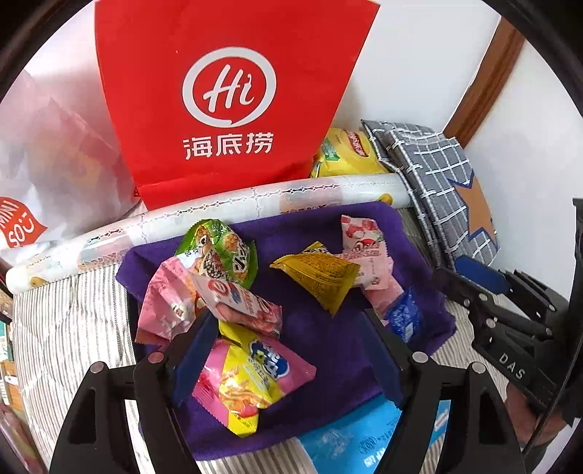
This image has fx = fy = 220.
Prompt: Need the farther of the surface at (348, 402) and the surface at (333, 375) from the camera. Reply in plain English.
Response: The surface at (333, 375) lies farther out.

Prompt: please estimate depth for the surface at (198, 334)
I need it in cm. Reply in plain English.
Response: Roughly 8.7 cm.

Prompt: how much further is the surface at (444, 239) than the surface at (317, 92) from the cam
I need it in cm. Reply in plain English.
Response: Around 8.2 cm, I think.

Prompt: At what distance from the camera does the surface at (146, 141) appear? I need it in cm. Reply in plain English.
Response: Roughly 16.4 cm.

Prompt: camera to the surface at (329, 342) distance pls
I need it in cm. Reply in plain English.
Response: I'd say 21.5 cm.

